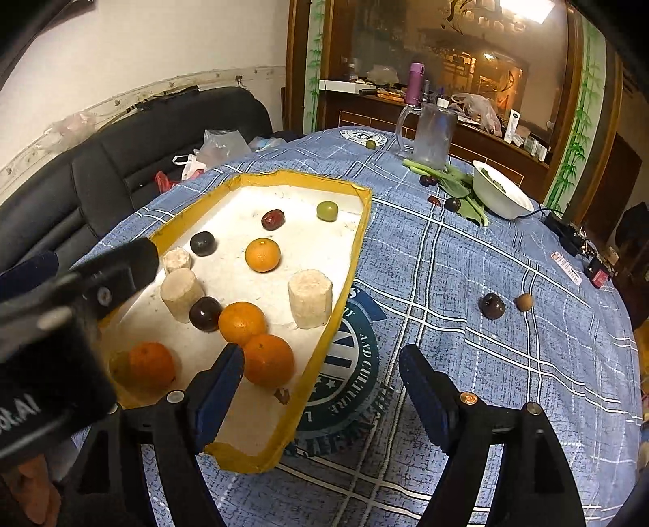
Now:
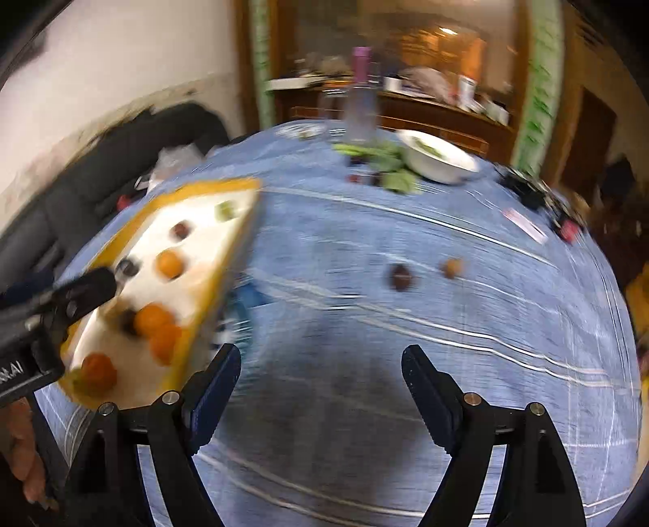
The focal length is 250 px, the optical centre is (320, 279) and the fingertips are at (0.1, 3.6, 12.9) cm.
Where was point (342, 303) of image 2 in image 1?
[452, 325]
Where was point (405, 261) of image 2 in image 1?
[490, 291]
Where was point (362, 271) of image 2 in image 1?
[461, 296]
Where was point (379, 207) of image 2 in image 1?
[463, 234]
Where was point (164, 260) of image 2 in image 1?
[260, 249]
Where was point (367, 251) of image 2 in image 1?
[461, 277]
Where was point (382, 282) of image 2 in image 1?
[477, 308]
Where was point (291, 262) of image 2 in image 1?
[397, 277]
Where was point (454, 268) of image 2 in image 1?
[526, 303]
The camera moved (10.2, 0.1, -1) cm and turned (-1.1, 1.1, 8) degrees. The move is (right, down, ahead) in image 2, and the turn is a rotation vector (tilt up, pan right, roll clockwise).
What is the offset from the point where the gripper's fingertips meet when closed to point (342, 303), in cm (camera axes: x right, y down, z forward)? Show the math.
Same point in image 1: (452, 325)
Lens distortion: too large to triangulate
Depth by eye ~ 21.7 cm
Right of the camera = (x - centre x) * depth / focal length = (342 - 320) * 21.7 / 250 = 1.9 cm
Down from the camera = (y - centre y) * depth / focal length = (303 - 279) * 21.7 / 250 = 2.1 cm
From the fingertips = (right, down, depth) - fingertips = (1.9, 2.1, 21.7) - (0.1, 3.6, 12.9) = (1.8, -1.5, 8.8) cm
Between the fingers? no
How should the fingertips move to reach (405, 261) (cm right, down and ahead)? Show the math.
Same point in image 1: (490, 291)
Lens distortion: too large to triangulate
Depth by eye ~ 25.1 cm
Right of the camera ~ 8.9 cm
Down from the camera ~ -1.9 cm
From the fingertips = (right, down, depth) - fingertips = (8.9, -1.9, 25.1) - (0.1, 3.6, 12.9) = (8.8, -5.5, 12.2) cm
Between the fingers? no
